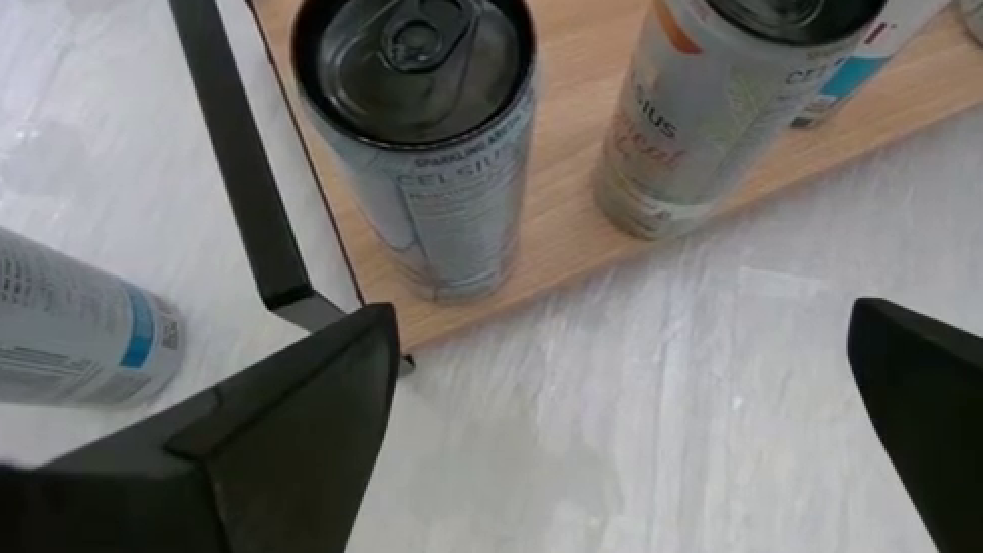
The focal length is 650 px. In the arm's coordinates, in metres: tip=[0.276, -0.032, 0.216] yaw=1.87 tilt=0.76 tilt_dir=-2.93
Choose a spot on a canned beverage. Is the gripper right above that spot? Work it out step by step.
Canned beverage: at (415, 25)
Where the gripper would land: (547, 451)
Offset right in the image ~ -0.043 m
Offset up in the image ~ 0.076 m
Image right, in the arm's axes = (cos(yaw), sin(yaw)) = (cos(1.87), sin(1.87)) = (-0.295, 0.956)
Image up, in the arm's axes = (-sin(yaw), cos(yaw)) = (-0.956, -0.295)
Move = offset right * image right + offset up * image up = -0.043 * (-0.295, 0.956) + 0.076 * (-0.956, -0.295) = (-0.060, -0.064) m
New position = tip + move = (0.276, -0.032) + (-0.060, -0.064) = (0.216, -0.096) m
Distance to move = sqrt((-0.060)**2 + (-0.064)**2) = 0.088 m
Lined up (within 0.02 m)? 0.088 >= 0.02, so no
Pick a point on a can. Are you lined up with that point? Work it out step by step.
Can: at (45, 332)
Where the gripper would land: (547, 451)
Offset right in the image ~ -0.173 m
Offset up in the image ~ 0.027 m
Image right, in the arm's axes = (cos(yaw), sin(yaw)) = (cos(1.87), sin(1.87)) = (-0.295, 0.956)
Image up, in the arm's axes = (-sin(yaw), cos(yaw)) = (-0.956, -0.295)
Move = offset right * image right + offset up * image up = -0.173 * (-0.295, 0.956) + 0.027 * (-0.956, -0.295) = (0.025, -0.173) m
New position = tip + move = (0.276, -0.032) + (0.025, -0.173) = (0.301, -0.205) m
Distance to move = sqrt(0.025**2 + (-0.173)**2) = 0.175 m
Lined up (within 0.02 m)? 0.175 >= 0.02, so no
